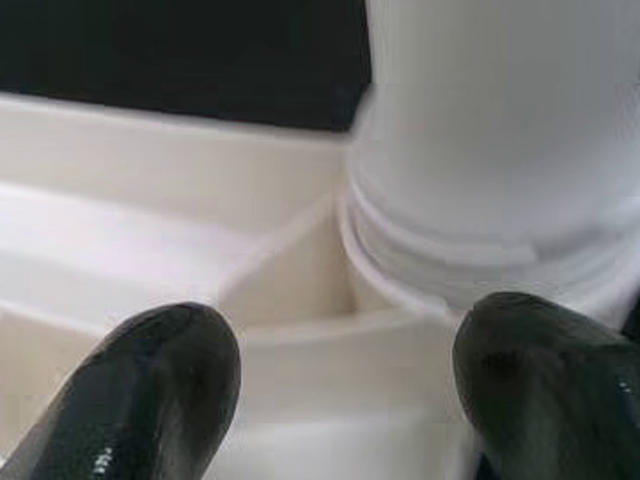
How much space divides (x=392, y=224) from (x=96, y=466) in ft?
0.21

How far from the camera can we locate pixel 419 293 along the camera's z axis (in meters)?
0.11

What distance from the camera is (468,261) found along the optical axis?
0.361ft

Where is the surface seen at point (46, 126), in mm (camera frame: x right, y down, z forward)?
(-81, -34, 214)

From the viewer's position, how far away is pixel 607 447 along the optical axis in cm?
6.4

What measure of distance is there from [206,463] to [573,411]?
4.4cm

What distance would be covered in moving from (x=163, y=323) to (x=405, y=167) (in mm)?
44

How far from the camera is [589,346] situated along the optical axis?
7.6 centimetres

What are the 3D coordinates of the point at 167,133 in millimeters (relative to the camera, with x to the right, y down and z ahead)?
(-39, -27, 187)

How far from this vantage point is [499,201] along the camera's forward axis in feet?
0.35

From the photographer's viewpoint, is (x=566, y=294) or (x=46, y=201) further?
(x=46, y=201)

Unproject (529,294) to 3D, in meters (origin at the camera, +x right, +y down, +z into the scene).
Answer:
(0.029, 0.008, 0.102)

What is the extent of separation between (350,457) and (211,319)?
0.169 ft

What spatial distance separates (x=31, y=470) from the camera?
0.06 m

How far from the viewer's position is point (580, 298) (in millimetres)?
112

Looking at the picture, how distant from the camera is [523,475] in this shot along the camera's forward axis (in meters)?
0.08

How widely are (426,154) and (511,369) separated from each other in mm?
36

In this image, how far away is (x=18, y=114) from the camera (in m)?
0.22
